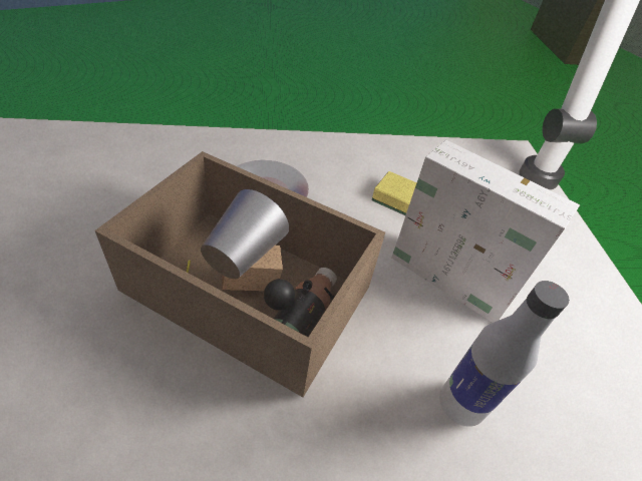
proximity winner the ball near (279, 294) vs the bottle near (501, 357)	bottle
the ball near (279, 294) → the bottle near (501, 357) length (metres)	0.26
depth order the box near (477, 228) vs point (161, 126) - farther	point (161, 126)
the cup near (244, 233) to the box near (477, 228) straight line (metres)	0.30
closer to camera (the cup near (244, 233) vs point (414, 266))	cup near (244, 233)
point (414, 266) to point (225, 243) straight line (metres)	0.31
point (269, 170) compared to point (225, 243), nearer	point (225, 243)
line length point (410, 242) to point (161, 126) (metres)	0.57
